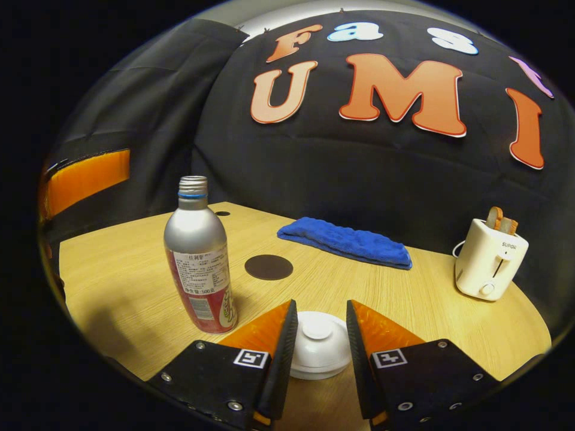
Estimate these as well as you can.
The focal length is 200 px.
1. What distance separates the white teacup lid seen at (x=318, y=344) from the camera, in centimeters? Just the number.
12.3
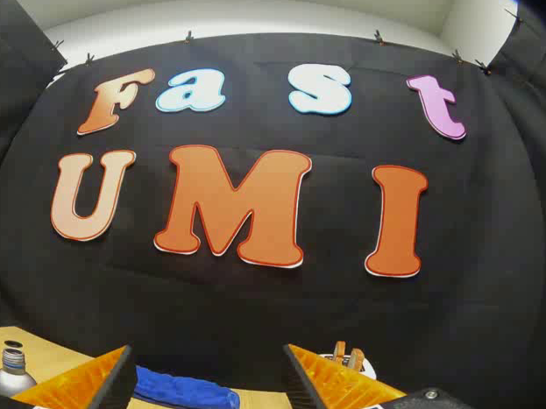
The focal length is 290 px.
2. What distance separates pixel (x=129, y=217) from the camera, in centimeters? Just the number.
68.4
